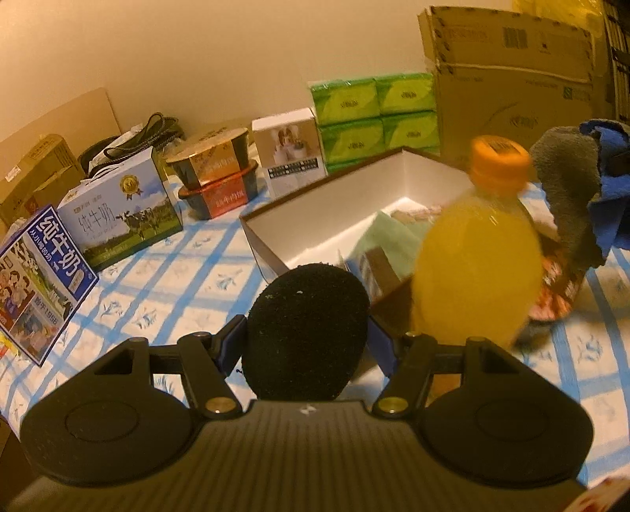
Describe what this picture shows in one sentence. A black gripper holds a dark, rounded object in front of a cluttered table with cartons, an open box, green packages and a bottle of yellow liquid.
I need to know which of the juice bottle at 477,252 and the open box at 335,205 is farther from the camera. Looks like the open box.
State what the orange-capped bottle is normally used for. Holding a drink
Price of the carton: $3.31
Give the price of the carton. $3.31
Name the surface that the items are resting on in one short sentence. They are on a blue and white checked cloth.
